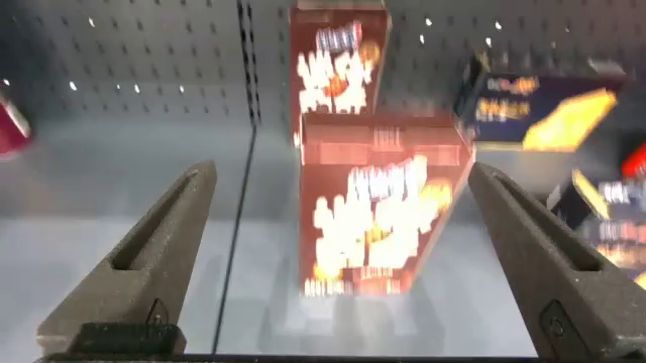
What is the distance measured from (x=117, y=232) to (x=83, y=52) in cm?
21.0

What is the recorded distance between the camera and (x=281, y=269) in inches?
10.94

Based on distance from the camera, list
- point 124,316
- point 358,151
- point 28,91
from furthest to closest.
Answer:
point 28,91 > point 358,151 > point 124,316

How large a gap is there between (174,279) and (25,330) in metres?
0.251

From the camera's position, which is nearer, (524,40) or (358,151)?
(358,151)

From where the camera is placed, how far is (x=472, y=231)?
0.314m

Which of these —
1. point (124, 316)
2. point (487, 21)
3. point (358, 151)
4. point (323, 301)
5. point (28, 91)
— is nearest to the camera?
point (124, 316)

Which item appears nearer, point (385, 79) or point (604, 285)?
point (604, 285)

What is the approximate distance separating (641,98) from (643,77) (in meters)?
0.034

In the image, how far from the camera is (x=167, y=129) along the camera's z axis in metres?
0.396

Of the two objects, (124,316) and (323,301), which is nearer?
(124,316)

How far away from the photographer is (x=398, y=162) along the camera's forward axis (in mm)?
170

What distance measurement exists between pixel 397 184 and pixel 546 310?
0.345 feet

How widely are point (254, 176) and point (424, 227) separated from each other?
0.199 meters

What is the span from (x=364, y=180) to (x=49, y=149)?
38.1cm

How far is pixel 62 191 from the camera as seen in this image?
32.8 centimetres

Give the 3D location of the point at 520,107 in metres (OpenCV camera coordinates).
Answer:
(0.220, -0.082, 0.364)

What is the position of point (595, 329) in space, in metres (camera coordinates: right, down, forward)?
(0.055, 0.030, 0.066)

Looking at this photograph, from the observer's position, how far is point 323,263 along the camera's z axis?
9.14 inches

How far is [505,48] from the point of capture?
0.347 m

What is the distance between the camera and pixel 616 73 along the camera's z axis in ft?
1.131

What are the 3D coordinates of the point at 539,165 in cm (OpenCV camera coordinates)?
(25.6, -1.8, 38.5)

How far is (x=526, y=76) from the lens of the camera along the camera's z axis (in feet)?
1.102
